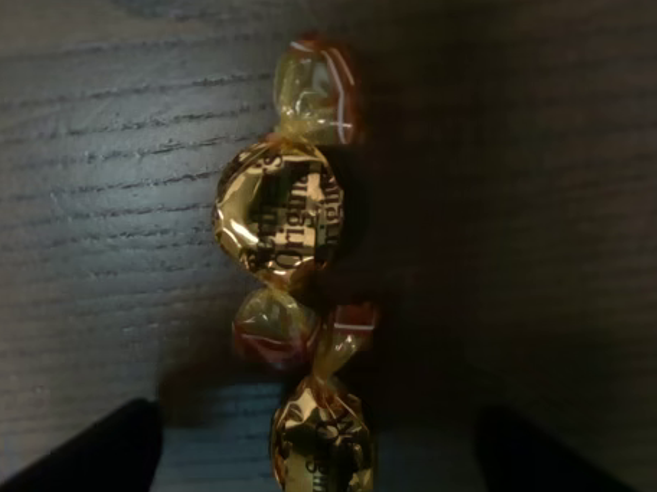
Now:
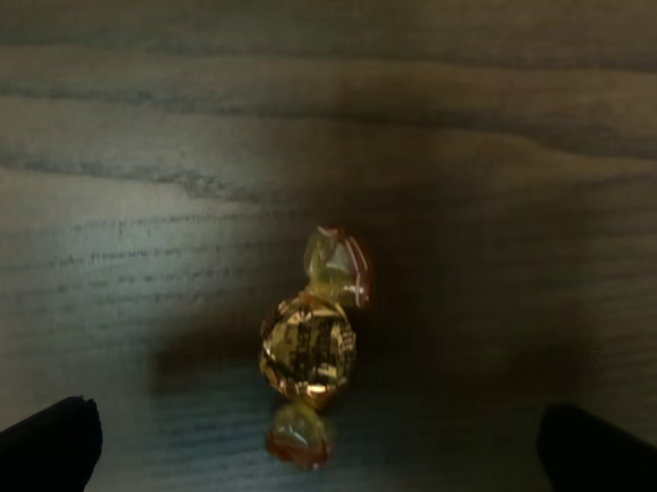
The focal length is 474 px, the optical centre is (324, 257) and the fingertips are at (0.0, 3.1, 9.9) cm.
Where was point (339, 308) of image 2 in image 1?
[318, 151]
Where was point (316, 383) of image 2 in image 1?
[287, 254]
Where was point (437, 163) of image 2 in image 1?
out of view
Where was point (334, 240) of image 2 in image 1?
[312, 57]
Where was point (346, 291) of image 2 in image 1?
[327, 126]
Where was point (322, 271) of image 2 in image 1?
[295, 102]
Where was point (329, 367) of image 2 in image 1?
[305, 231]
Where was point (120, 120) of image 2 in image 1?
out of view
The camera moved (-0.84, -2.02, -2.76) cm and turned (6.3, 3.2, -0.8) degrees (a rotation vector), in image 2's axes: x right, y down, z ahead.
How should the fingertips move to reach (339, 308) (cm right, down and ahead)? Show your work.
Same point in image 1: (318, 151)
Lens distortion: small
Corrected for the turn = (318, 151) rotated by (-6.3, -3.2, 0.8) degrees = (293, 204)
Disparity in y = 204 − 308 = -104 px
Pixels from centre = 204 − 257 = -53 px
Depth = (focal length × move down − pixels from centre × move ahead) ÷ disparity = (474 × (-2.02) − (-53) × (-2.76)) ÷ (-104) = (-957.48 − 146.28) ÷ (-104) = -1103.76 ÷ (-104) = 10.6 cm
Right of the camera = (x − centre x) × depth ÷ focal length = (339 − 324) × 10.6 ÷ 474 = 0.3 cm
Down from the camera = (y − centre y) × depth ÷ focal length = (308 − 257) × 10.6 ÷ 474 = 1.1 cm
From the fingertips = (right, down, depth) − fingertips = (0.3, 1.1, 10.6) − (0.0, 3.1, 9.9) = (0.3, -2.0, 0.7) cm
Between the fingers? maybe
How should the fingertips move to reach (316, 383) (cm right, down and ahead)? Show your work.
Same point in image 1: (287, 254)
Lens distortion: small
Corrected for the turn = (287, 254) rotated by (-6.3, -3.2, 0.8) degrees = (260, 306)
Disparity in y = 306 − 383 = -77 px
Pixels from centre = 306 − 257 = 49 px
Depth = (focal length × move down − pixels from centre × move ahead) ÷ disparity = (474 × (-2.02) − 49 × (-2.76)) ÷ (-77) = (-957.48 − (-135.24)) ÷ (-77) = -822.24 ÷ (-77) = 10.7 cm
Right of the camera = (x − centre x) × depth ÷ focal length = (316 − 324) × 10.7 ÷ 474 = -0.2 cm
Down from the camera = (y − centre y) × depth ÷ focal length = (383 − 257) × 10.7 ÷ 474 = 2.8 cm
From the fingertips = (right, down, depth) − fingertips = (-0.2, 2.8, 10.7) − (0.0, 3.1, 9.9) = (-0.2, -0.3, 0.8) cm
Between the fingers? maybe
